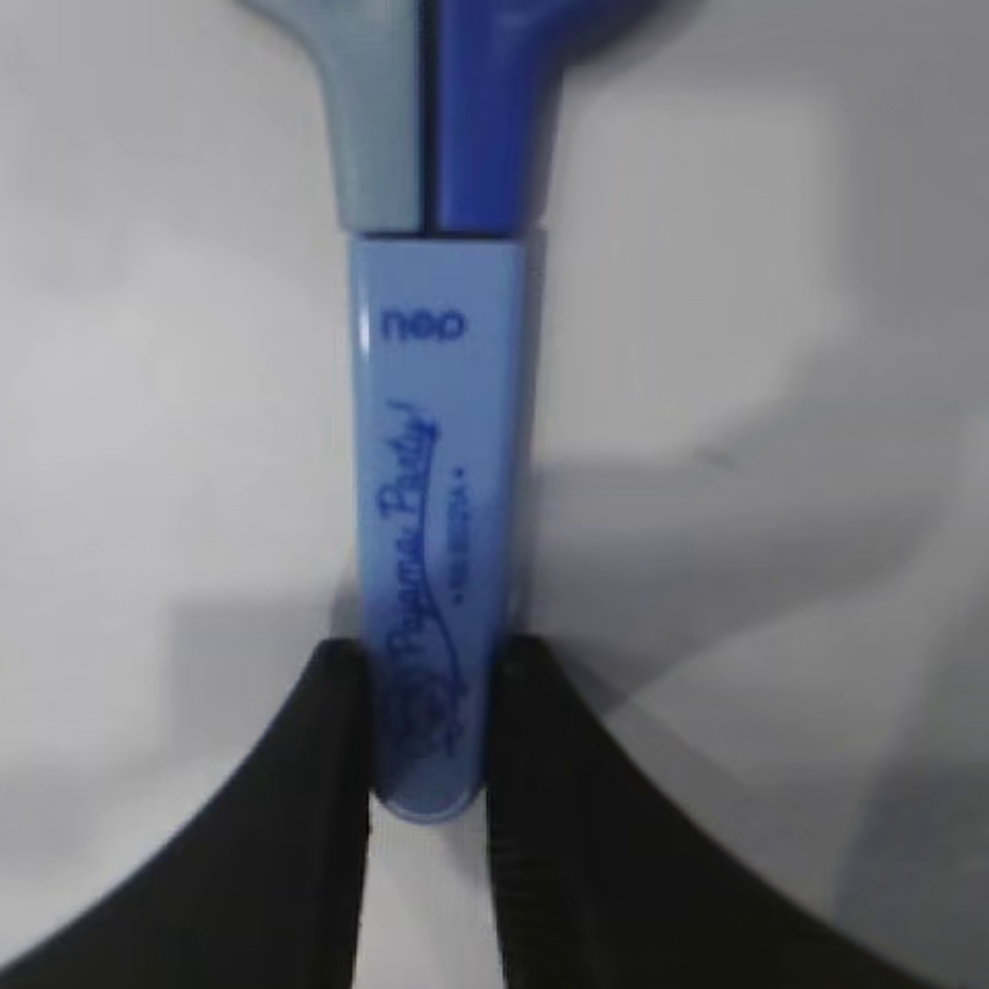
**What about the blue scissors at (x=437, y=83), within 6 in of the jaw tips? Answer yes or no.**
Yes.

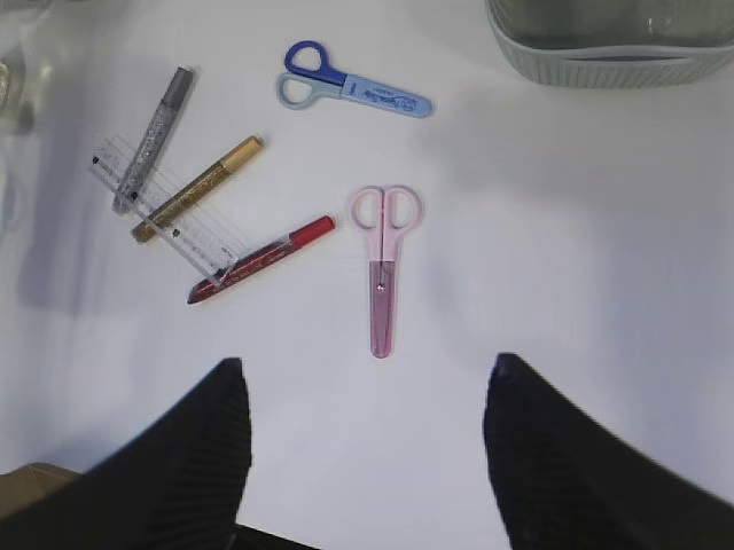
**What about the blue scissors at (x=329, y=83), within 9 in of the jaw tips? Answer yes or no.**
No.

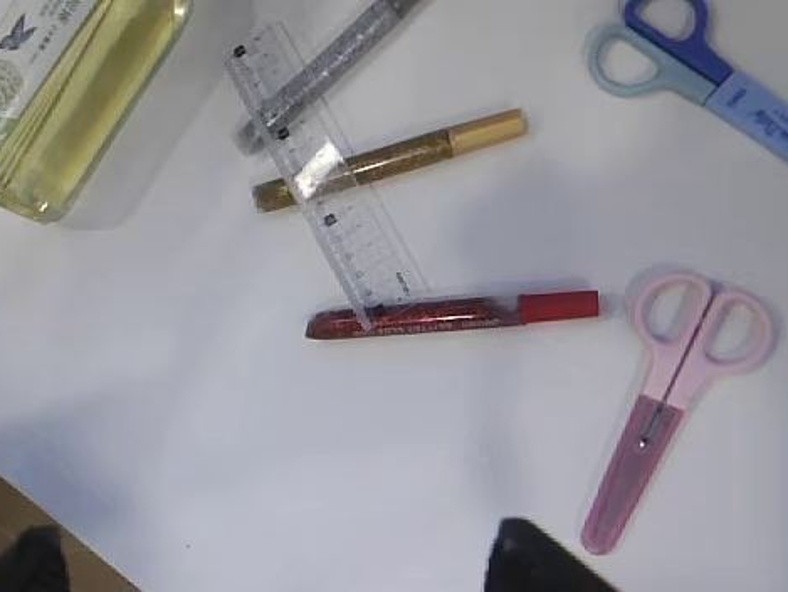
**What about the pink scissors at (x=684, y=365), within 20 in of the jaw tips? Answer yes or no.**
Yes.

